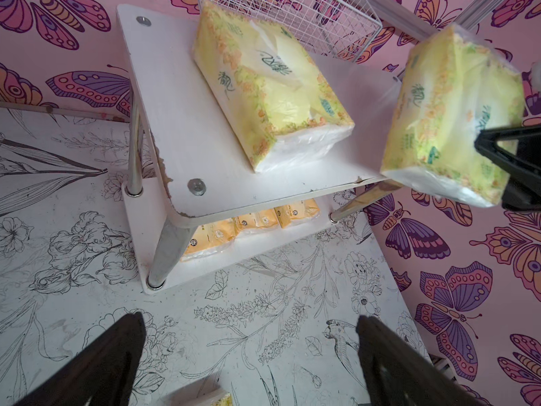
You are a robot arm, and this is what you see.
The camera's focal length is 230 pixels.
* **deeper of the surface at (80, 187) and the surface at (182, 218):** the surface at (80, 187)
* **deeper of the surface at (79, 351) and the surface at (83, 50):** the surface at (83, 50)
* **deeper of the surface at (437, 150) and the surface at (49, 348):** the surface at (49, 348)
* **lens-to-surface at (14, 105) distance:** 42 cm
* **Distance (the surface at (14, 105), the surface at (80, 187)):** 22 cm
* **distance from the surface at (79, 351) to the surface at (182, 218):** 36 cm
